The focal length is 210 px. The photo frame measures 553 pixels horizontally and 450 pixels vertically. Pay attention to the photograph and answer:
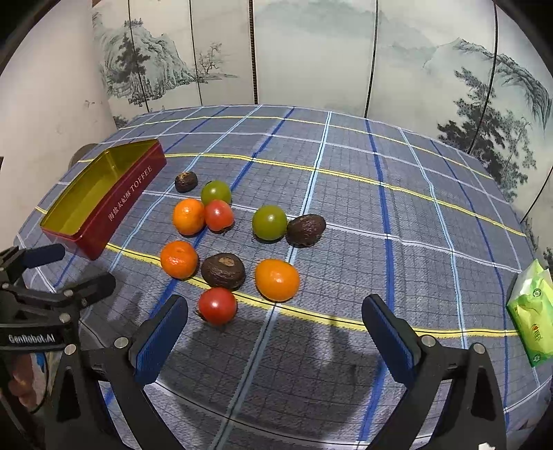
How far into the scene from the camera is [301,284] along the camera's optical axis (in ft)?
0.640

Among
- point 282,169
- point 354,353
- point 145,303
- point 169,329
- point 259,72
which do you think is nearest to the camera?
point 169,329

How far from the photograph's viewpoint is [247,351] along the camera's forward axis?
15.5cm

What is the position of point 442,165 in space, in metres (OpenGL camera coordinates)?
(0.388, 0.158, -0.355)

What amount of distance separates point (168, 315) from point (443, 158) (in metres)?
0.609

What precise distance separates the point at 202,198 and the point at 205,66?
1129 millimetres

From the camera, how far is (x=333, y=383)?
13.5 centimetres

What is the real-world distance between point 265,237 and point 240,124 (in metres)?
0.365

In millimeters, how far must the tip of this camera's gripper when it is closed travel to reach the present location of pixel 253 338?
63

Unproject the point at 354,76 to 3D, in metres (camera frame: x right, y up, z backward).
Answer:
(0.327, 0.643, -0.640)

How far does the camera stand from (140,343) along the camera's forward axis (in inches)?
2.40

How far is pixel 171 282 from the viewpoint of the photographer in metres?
0.196

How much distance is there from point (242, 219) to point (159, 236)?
10.7 centimetres

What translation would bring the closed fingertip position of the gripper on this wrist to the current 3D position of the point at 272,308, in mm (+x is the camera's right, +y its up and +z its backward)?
(-3, -29, -51)

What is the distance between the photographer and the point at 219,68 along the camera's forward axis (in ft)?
2.720

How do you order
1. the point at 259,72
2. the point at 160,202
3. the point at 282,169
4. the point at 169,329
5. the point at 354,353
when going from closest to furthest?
1. the point at 169,329
2. the point at 354,353
3. the point at 160,202
4. the point at 282,169
5. the point at 259,72

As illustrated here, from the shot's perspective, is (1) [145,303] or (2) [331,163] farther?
(2) [331,163]

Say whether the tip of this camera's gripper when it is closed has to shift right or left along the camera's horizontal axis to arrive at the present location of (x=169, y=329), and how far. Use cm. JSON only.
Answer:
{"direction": "left", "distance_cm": 4.8}

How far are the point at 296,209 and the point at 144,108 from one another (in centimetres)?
164.5

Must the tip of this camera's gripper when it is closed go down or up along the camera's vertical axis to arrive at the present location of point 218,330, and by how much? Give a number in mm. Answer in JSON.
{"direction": "down", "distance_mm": 46}

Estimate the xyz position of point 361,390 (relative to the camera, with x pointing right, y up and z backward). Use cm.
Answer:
(7.1, -12.6, -12.8)

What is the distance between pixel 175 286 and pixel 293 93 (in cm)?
91.0

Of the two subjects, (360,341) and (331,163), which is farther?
(331,163)

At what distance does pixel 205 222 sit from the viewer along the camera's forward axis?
0.228 metres

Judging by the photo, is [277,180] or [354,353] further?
[277,180]

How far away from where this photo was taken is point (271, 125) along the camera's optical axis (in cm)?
44.1

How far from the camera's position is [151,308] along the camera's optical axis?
17.5 cm
